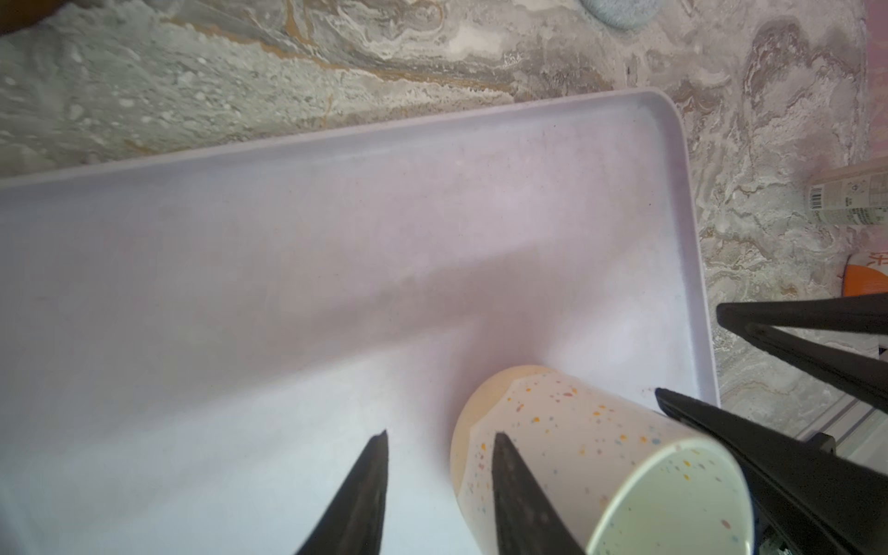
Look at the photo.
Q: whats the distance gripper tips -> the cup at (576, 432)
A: approx 50 millimeters
